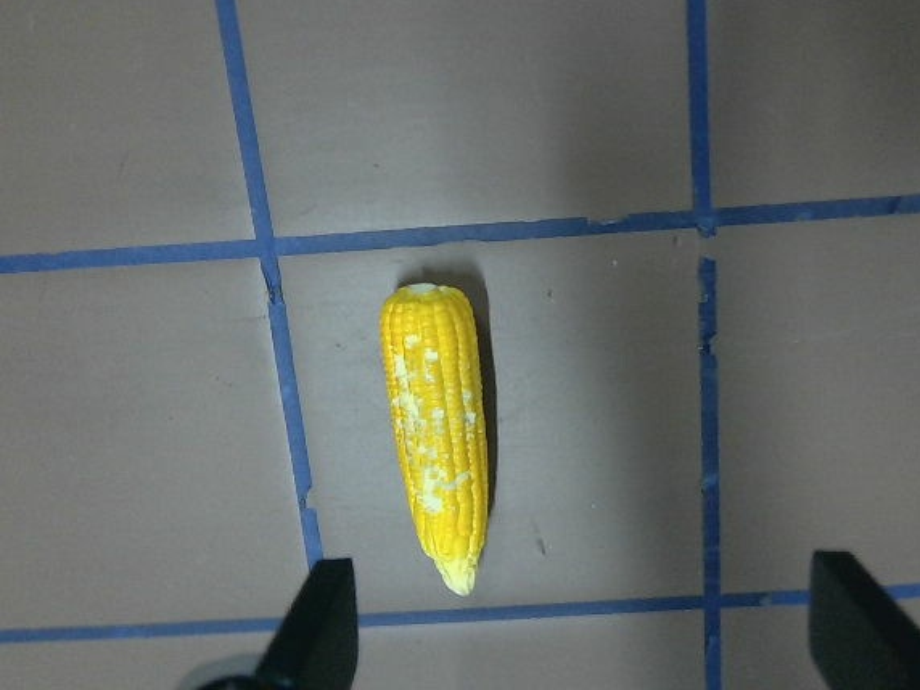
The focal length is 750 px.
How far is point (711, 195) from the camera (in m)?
0.39
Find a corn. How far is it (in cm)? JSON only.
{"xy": [430, 348], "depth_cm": 36.8}
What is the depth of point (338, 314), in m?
0.41
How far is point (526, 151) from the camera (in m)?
0.39
